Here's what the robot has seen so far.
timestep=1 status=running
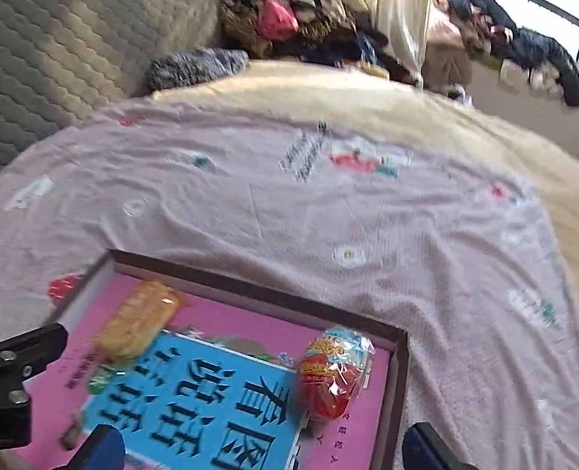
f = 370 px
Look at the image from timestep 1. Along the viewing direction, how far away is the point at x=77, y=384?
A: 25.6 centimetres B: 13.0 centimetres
A
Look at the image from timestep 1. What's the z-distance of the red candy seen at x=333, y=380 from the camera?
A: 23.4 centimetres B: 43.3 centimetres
A
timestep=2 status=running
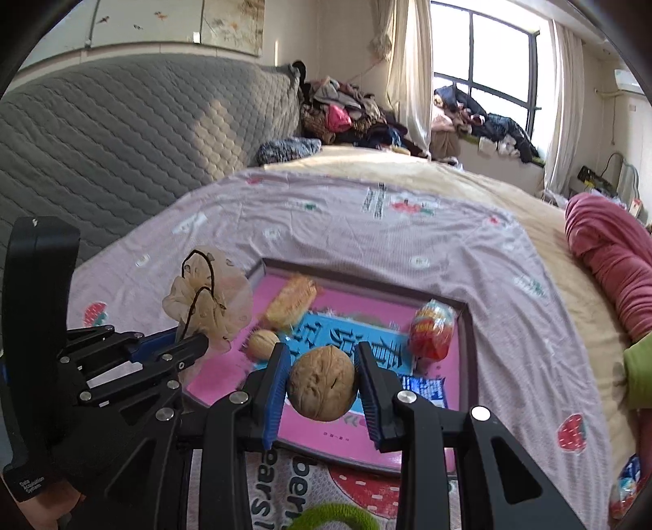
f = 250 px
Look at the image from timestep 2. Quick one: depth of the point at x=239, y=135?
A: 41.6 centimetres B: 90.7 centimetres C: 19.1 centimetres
B
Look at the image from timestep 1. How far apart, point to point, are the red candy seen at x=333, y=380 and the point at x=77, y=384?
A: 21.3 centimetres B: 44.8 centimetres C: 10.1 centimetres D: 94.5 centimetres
A
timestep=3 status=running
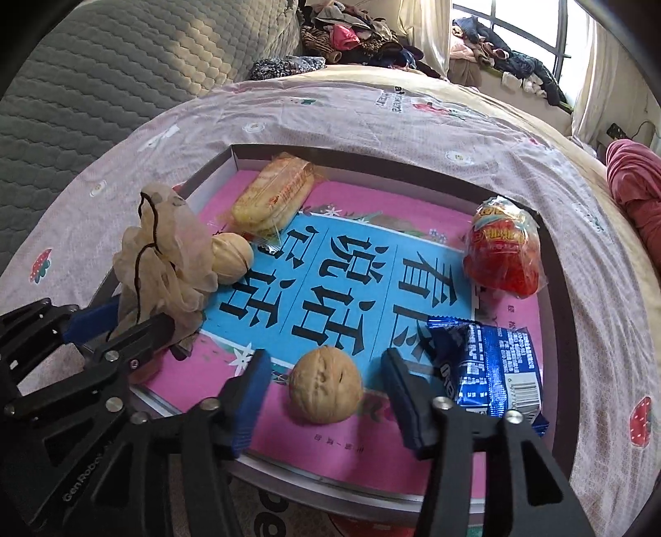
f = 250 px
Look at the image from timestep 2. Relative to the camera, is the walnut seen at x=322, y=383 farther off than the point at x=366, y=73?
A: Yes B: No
B
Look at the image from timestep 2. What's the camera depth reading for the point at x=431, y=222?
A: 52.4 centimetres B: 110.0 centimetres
A
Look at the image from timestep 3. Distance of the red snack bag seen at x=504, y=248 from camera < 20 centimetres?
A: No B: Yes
B
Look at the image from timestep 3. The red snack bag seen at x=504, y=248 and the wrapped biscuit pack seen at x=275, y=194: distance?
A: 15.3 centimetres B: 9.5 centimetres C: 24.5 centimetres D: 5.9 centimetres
A
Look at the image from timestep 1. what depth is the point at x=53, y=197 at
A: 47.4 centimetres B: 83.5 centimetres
A
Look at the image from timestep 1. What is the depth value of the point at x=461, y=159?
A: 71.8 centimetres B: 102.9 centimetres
A
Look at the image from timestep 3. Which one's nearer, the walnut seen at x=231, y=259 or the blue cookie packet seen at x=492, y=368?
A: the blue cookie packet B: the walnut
A
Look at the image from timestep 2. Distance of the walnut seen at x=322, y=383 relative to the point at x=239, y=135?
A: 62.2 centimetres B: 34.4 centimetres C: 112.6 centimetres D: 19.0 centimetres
C
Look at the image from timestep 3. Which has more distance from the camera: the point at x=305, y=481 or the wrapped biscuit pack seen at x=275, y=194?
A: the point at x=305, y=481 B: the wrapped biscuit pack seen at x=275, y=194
B
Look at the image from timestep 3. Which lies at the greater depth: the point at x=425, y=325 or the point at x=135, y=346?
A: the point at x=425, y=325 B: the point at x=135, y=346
A
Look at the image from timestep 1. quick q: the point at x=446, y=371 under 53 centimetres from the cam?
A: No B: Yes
B
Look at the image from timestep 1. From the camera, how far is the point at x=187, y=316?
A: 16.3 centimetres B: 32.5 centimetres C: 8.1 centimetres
B
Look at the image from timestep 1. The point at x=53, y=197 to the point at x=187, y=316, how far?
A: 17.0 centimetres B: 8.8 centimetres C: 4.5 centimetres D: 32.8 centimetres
D
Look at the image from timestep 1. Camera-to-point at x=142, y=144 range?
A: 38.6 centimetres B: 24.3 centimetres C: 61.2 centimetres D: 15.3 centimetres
C
